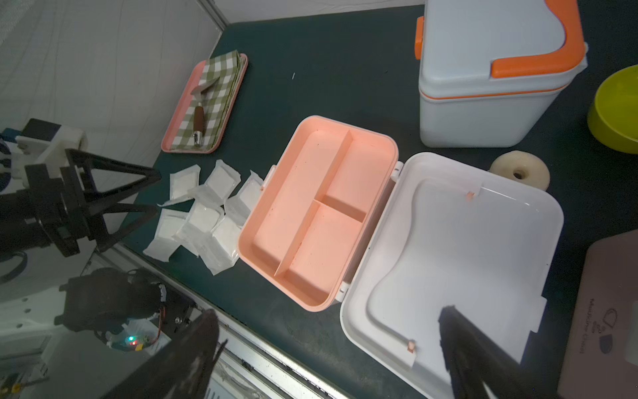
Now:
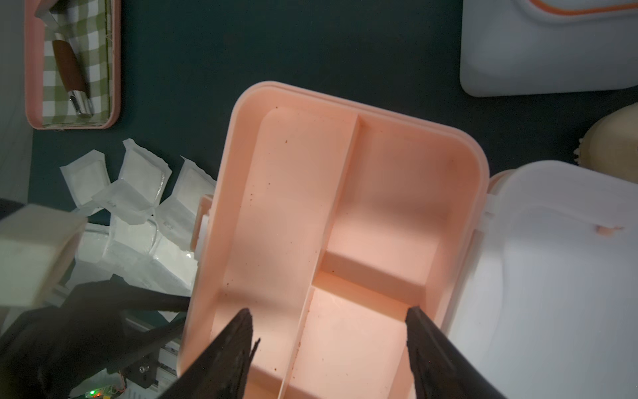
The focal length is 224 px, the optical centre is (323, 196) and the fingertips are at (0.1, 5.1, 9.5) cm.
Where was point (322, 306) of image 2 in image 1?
[317, 223]
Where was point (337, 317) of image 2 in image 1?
[324, 228]
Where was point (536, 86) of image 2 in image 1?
[457, 140]
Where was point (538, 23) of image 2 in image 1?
[432, 103]
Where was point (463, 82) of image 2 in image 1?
[421, 138]
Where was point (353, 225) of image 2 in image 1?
[340, 183]
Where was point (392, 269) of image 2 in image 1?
[355, 205]
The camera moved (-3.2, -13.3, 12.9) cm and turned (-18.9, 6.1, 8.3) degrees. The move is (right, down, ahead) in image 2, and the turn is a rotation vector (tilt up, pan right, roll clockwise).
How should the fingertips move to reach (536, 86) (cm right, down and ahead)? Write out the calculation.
In image 1: (457, 140)
Lens distortion: small
Corrected for the turn = (457, 140) rotated by (18.9, -6.1, -8.3) degrees = (429, 37)
Shift in x = 429 − 536 = -107 px
Pixels from centre = 429 − 323 = 106 px
Depth = (focal length × move right − pixels from centre × move ahead) / shift = (224 × (-3.2) − 106 × 12.9) / (-107) = (-716.8 − 1367.4) / (-107) = -2084.2 / (-107) = 19.5 cm
Right of the camera ≈ 18.6 cm
Down from the camera ≈ -9.0 cm
From the fingertips = (right, down, depth) − fingertips = (18.6, -9.0, 19.5) − (0.1, 5.1, 9.5) = (18.5, -14.1, 10.0) cm
If I closed now, would that point be between the fingertips? no
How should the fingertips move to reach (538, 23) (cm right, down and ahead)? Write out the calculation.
In image 1: (432, 103)
Lens distortion: small
Corrected for the turn = (432, 103) rotated by (18.9, -6.1, -8.3) degrees = (403, -11)
Shift in x = 403 − 538 = -135 px
Pixels from centre = 403 − 323 = 80 px
Depth = (focal length × move right − pixels from centre × move ahead) / shift = (224 × (-3.2) − 80 × 12.9) / (-135) = (-716.8 − 1032) / (-135) = -1748.8 / (-135) = 13.0 cm
Right of the camera ≈ 12.5 cm
Down from the camera ≈ -9.4 cm
From the fingertips = (right, down, depth) − fingertips = (12.5, -9.4, 13.0) − (0.1, 5.1, 9.5) = (12.4, -14.5, 3.5) cm
If I closed now, would that point be between the fingertips? no
